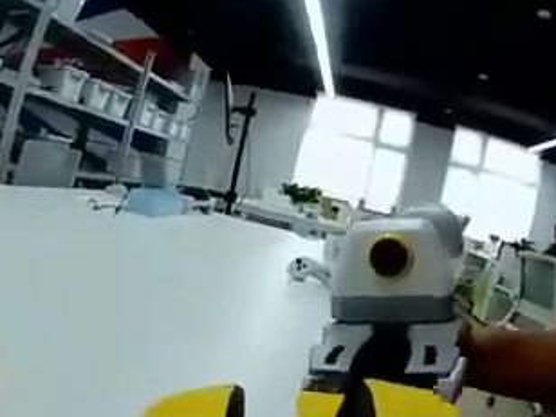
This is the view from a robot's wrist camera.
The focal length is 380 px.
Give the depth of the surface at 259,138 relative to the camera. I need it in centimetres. roughly 579.9 cm
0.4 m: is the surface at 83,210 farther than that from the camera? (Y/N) Y
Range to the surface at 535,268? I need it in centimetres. roughly 165.8 cm
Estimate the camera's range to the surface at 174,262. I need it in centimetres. roughly 77.2 cm
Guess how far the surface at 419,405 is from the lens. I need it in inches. roughly 3.4 in
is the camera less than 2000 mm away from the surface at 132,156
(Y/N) N
